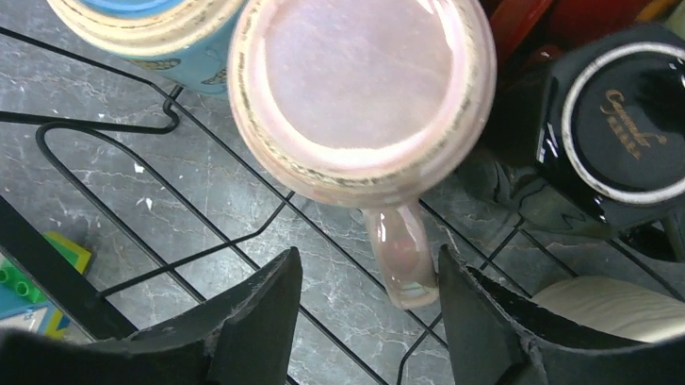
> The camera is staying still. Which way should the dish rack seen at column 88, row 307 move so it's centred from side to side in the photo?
right
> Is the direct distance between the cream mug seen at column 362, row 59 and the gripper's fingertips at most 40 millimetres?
no
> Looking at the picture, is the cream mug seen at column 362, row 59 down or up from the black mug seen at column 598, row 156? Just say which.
up
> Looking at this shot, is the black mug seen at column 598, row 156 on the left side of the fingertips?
no
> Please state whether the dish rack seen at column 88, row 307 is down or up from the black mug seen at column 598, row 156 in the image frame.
down
